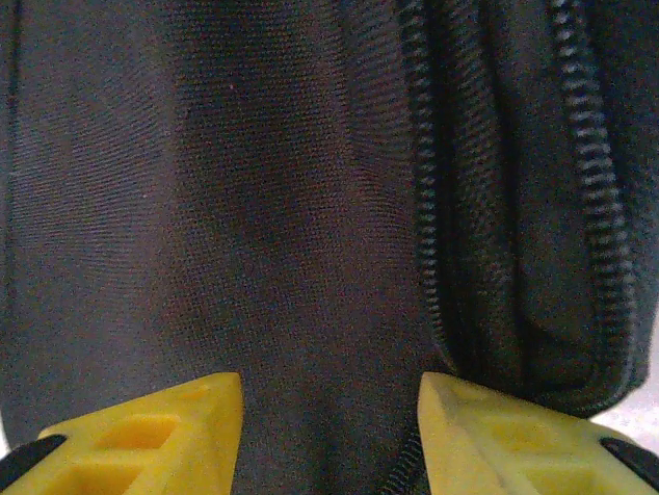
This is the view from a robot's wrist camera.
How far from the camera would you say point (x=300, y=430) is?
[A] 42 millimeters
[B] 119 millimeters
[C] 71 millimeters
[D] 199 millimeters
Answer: B
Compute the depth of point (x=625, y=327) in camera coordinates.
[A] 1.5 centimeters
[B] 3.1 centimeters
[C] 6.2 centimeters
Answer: C
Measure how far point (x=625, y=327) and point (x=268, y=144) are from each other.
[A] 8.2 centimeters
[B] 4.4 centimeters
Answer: A
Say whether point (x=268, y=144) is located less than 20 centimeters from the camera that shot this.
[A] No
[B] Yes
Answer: B
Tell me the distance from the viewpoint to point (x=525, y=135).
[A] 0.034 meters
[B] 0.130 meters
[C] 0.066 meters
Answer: C
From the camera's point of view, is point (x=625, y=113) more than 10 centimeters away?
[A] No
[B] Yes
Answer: A
